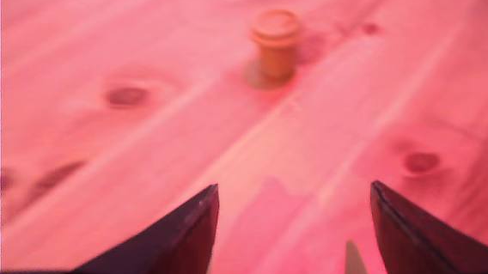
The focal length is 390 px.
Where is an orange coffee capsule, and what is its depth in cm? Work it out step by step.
Location: (277, 52)
Opposite edges: (270, 78), (279, 9)
Span in the image = sqrt((279 - 270)^2 + (78 - 9)^2) = 70 px
True span: about 3.7 cm
Depth = focal length * true span / span in the image = 390 * 3.7 / 70 = 20.6 cm
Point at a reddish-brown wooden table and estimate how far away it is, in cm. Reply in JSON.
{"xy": [429, 29], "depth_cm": 24.1}
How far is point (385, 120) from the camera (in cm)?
19.2
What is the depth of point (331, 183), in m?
0.169
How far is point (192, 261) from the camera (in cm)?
10.6
